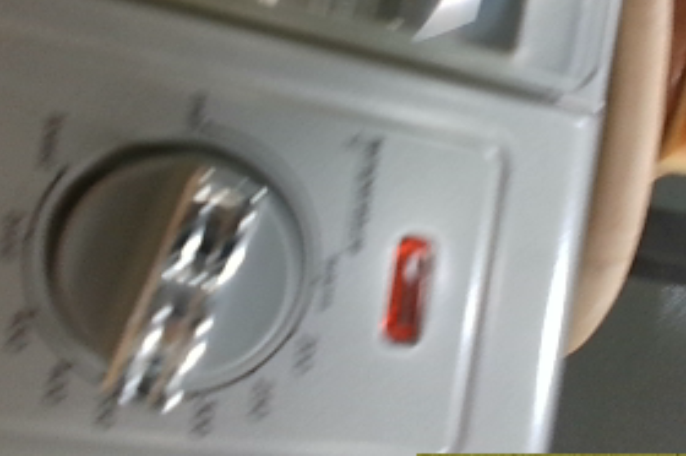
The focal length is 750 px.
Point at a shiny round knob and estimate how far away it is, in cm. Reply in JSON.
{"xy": [165, 273], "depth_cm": 9.7}
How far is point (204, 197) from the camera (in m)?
0.10
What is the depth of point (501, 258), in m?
0.14
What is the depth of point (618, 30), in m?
0.17
